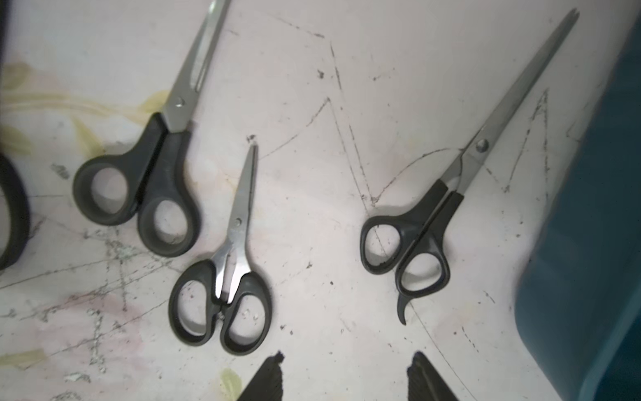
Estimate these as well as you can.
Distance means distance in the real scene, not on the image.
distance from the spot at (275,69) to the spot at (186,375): 7.3 inches
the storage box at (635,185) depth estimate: 3.7 inches
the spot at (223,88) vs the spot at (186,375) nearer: the spot at (223,88)
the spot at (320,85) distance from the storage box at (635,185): 5.2 inches
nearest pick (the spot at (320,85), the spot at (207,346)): the spot at (320,85)
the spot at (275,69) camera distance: 5.5 inches
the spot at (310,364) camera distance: 6.9 inches
